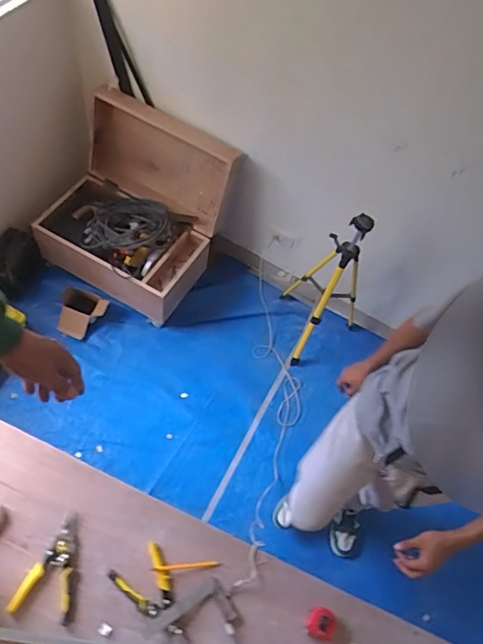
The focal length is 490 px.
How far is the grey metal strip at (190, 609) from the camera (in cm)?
111.5
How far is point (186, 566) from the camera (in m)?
1.163
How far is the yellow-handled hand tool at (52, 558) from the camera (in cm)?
115.3
